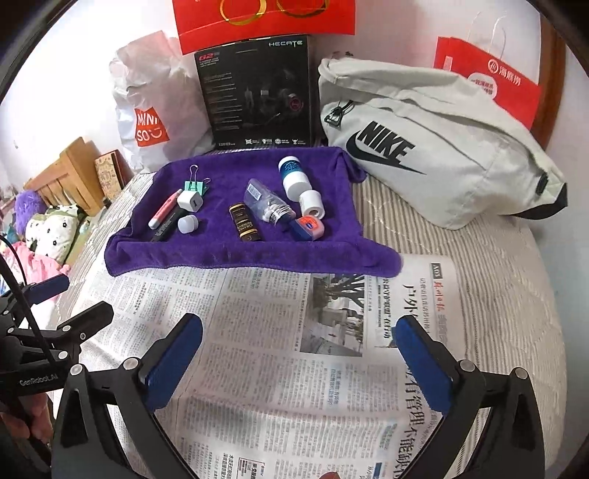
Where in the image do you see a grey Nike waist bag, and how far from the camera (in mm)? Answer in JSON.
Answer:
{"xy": [434, 147], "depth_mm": 225}

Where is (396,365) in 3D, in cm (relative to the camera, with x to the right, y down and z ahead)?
(9.3, 11.0, 18.3)

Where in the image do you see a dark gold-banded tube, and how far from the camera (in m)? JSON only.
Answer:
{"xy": [245, 223], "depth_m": 0.287}

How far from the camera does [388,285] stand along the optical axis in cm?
23.5

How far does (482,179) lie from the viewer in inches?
7.53

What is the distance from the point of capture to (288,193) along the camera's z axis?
30.4 centimetres

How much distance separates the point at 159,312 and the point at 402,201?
37.5 centimetres

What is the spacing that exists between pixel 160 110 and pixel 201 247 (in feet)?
0.944

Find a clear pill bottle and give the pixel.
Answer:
[267, 204]

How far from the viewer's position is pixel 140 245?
248mm

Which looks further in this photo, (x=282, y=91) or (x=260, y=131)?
(x=260, y=131)

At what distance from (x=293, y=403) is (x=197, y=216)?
11.09 inches

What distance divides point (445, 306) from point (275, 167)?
0.329m

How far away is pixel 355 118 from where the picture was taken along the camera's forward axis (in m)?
0.314

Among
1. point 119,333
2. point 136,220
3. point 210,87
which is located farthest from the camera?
point 210,87

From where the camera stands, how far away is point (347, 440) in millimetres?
139

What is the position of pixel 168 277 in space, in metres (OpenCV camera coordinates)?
(-0.171, 0.035, 0.260)

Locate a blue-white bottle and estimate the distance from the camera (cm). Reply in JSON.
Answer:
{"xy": [293, 177], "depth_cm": 30.1}

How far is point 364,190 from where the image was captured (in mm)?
338

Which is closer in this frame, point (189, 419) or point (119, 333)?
point (189, 419)

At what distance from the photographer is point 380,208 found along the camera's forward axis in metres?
0.313

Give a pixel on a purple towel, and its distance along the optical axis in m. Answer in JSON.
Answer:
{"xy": [206, 250], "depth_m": 0.242}

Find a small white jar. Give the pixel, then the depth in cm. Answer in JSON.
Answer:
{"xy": [312, 202], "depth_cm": 27.8}
